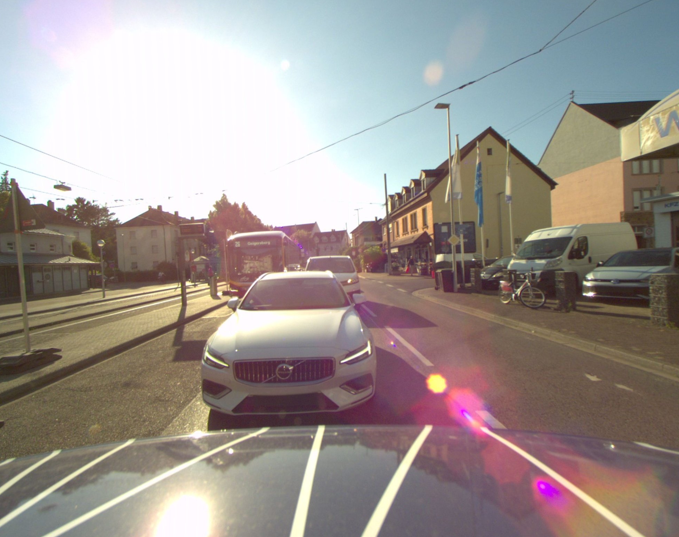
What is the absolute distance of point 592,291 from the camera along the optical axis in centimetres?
924

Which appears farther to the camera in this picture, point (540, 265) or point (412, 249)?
point (412, 249)

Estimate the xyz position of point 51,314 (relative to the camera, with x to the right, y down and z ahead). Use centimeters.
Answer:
(-1350, 213, 1399)

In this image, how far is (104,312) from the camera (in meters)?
12.6

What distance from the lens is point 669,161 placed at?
7.93 m

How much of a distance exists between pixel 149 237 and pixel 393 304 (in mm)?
58411

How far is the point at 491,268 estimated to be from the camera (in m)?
14.8

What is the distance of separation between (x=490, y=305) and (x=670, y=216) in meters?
14.2

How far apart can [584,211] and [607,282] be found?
107 feet

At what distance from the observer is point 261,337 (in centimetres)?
336

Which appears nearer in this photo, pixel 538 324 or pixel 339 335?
pixel 339 335

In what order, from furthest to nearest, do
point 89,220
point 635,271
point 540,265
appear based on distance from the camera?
point 89,220
point 540,265
point 635,271

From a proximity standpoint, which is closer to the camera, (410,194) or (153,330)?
(153,330)

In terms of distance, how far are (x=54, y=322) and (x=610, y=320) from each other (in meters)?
16.7

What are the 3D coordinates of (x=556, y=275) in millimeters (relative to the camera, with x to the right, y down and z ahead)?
(6953, 230, 10698)

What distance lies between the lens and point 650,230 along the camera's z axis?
65.6 feet

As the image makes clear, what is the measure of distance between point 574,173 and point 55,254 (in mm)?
53761

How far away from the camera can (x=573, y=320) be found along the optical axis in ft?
26.4

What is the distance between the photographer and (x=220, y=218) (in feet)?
175

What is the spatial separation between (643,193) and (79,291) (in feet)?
175

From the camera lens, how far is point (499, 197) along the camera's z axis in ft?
97.9

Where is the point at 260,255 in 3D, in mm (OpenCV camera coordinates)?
(-3634, -591, 14012)

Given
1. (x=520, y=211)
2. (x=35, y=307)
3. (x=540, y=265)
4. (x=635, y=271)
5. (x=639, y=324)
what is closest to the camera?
(x=639, y=324)
